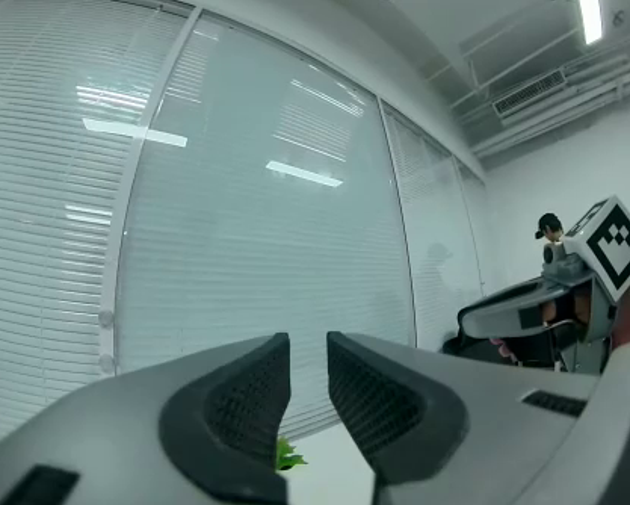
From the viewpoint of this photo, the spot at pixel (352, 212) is 0.861 meters away.
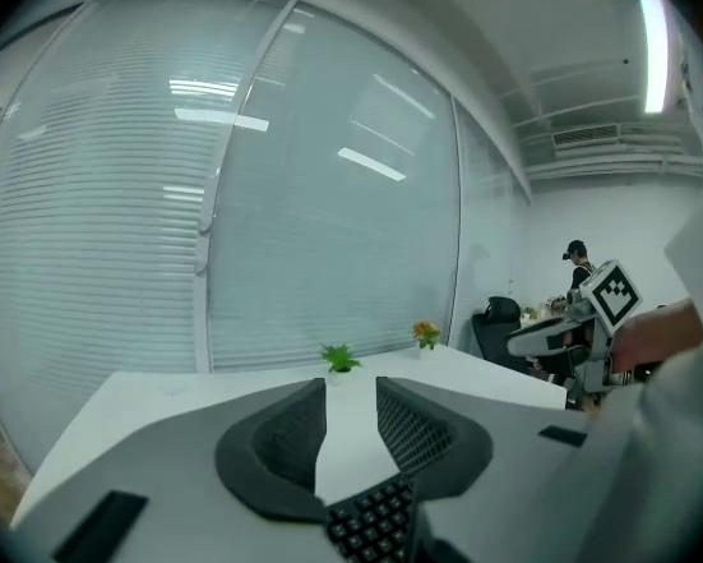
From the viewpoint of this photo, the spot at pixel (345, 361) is 0.460 meters away.
